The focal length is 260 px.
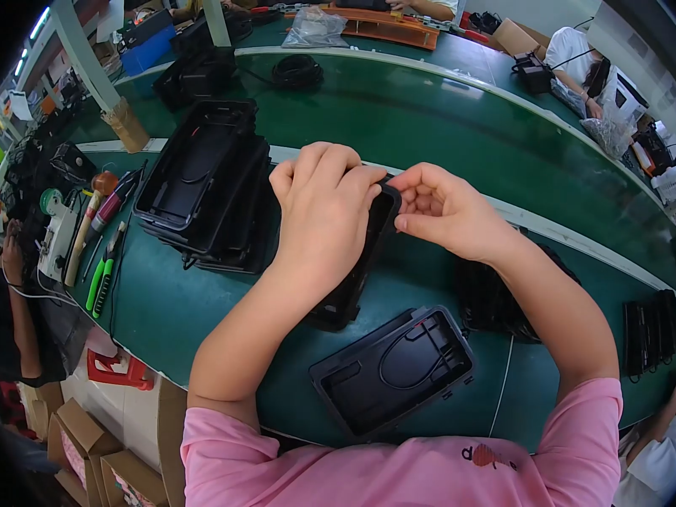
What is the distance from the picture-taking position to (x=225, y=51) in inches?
19.03

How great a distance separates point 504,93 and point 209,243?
31.94 inches

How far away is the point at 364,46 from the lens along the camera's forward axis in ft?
1.928

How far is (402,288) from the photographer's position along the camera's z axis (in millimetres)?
354

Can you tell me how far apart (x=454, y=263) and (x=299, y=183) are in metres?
0.248

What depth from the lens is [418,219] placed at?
227mm

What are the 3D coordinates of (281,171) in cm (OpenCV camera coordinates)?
(-4.9, -6.9, 20.9)

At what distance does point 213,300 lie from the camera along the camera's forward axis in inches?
14.42

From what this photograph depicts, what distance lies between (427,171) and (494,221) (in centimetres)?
7.8

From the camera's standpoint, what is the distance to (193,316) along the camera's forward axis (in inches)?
14.42

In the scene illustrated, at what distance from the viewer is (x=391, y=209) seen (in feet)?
0.803

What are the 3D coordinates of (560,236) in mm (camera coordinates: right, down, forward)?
(436, -34, 370)

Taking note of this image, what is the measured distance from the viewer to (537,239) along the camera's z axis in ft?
1.205

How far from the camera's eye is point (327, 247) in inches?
7.41

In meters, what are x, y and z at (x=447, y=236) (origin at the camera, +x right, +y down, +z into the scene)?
(0.094, -0.015, 0.210)
